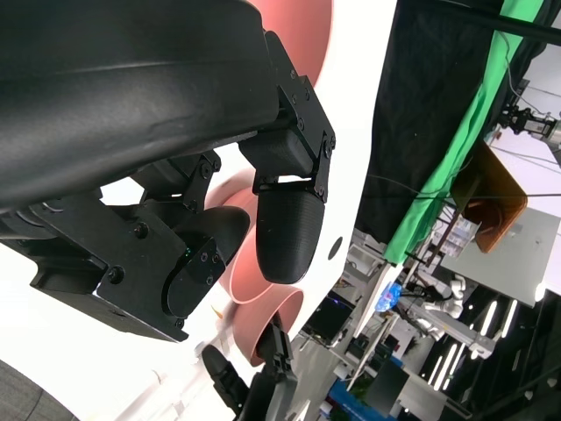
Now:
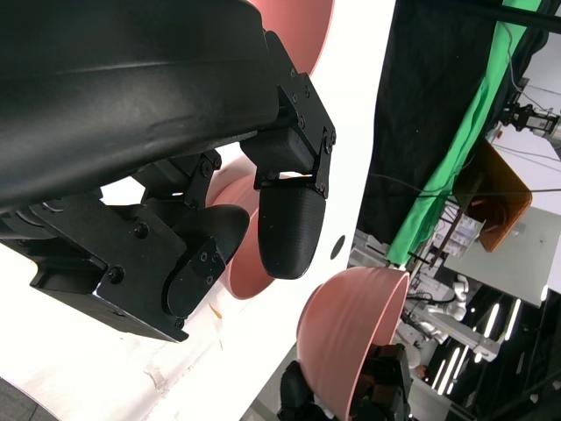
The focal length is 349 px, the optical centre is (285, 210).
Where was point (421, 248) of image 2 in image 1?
[418, 247]
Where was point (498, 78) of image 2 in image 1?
[495, 84]
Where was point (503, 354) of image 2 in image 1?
[499, 352]
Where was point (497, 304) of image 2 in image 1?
[494, 302]
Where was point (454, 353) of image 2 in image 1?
[451, 349]
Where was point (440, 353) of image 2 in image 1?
[437, 349]
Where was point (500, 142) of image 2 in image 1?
[499, 144]
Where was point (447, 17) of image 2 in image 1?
[446, 25]
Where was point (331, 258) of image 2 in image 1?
[329, 258]
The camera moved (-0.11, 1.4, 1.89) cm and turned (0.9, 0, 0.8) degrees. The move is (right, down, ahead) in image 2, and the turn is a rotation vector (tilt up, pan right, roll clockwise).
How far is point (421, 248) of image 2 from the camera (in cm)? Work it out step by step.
Match in image 1: (418, 247)
Lens distortion: small
Without the rotation = (418, 247) rotated by (-0.9, 0, -0.8) degrees = (419, 251)
Parallax in y = 251 − 248 = 3 px, too small to triangulate
Depth ≈ 130.9 cm
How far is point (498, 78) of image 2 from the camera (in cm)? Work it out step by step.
Match in image 1: (495, 84)
Lens distortion: small
Without the rotation = (495, 84) rotated by (-0.9, 0, -0.8) degrees = (492, 87)
Parallax in y = 87 − 78 = 9 px, too small to triangulate
Depth ≈ 78.3 cm
